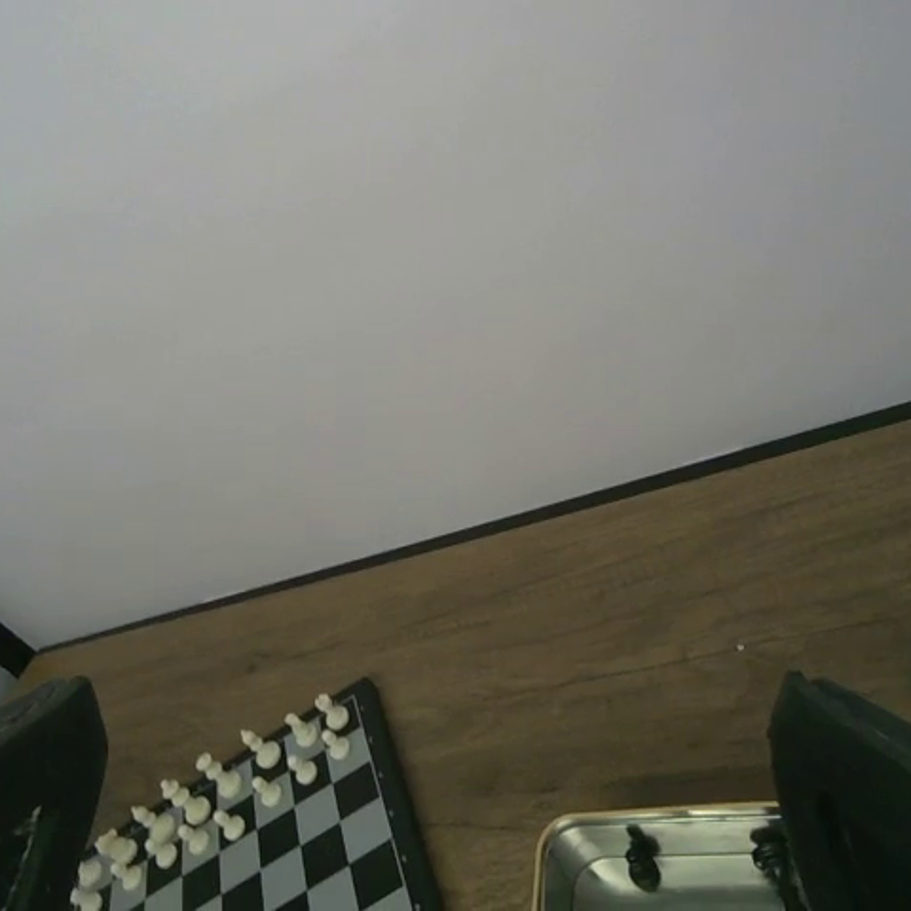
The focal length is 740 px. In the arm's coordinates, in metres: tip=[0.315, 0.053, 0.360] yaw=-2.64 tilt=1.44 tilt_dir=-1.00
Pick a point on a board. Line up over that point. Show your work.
Board: pixel (336, 845)
Spot straight below the gripper: below the image
Offset right in the image ~ -0.236 m
Offset up in the image ~ 0.200 m
Image right, in the arm's axes = (cos(yaw), sin(yaw)) = (cos(-2.64), sin(-2.64)) = (-0.877, -0.481)
Image up, in the arm's axes = (-sin(yaw), cos(yaw)) = (0.481, -0.877)
Move = offset right * image right + offset up * image up = -0.236 * (-0.877, -0.481) + 0.200 * (0.481, -0.877) = (0.303, -0.062) m
New position = tip + move = (0.315, 0.053) + (0.303, -0.062) = (0.618, -0.009) m
Distance to move = sqrt(0.303**2 + (-0.062)**2) = 0.309 m
Lined up before moving (within 0.02 m)? 0.309 >= 0.02, so no
